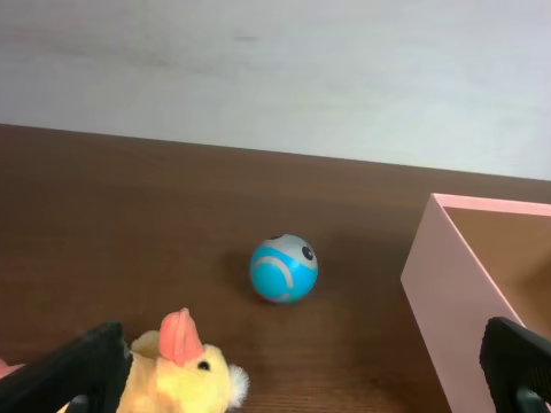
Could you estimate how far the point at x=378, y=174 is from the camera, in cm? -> 58.5 cm.
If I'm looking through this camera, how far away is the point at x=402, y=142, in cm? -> 61.7 cm.
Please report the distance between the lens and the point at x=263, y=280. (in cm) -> 30.6 cm.
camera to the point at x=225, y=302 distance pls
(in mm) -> 326 mm.
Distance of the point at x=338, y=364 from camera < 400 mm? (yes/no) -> Yes.
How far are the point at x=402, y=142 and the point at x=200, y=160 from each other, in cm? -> 33.2 cm.
